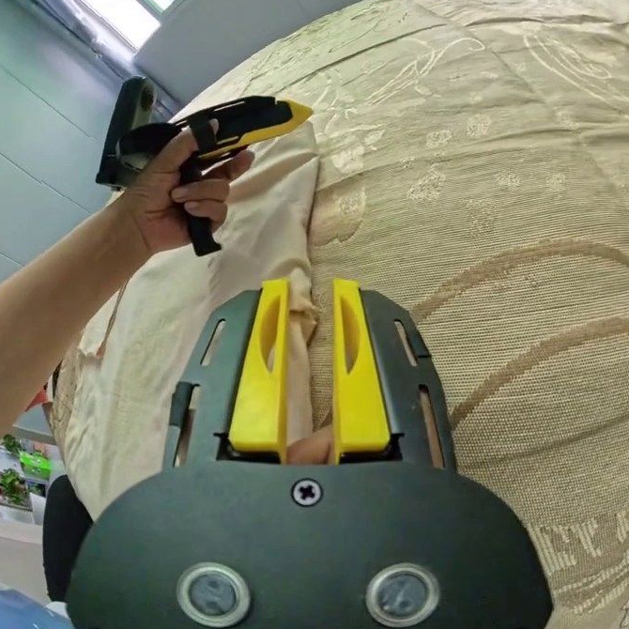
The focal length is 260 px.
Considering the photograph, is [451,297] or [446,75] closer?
[451,297]

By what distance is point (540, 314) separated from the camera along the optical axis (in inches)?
4.89

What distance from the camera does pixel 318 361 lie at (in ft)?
0.629

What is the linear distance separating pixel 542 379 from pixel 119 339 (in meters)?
0.535

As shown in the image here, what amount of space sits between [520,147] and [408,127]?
4.80 inches

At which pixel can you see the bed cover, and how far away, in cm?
[538,213], 13.9 cm

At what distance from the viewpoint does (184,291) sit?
1.042 feet

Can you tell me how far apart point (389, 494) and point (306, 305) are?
16.2 centimetres

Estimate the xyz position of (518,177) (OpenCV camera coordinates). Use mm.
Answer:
(165, -107, 154)

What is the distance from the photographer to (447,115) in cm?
21.0

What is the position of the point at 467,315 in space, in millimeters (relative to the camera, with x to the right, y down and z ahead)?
(96, 2, 149)

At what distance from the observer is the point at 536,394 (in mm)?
113

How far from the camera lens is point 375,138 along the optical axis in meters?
0.248

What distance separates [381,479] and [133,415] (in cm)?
36.8

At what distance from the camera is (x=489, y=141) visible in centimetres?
17.6

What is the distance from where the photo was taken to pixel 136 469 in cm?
25.1

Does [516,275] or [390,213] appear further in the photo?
[390,213]
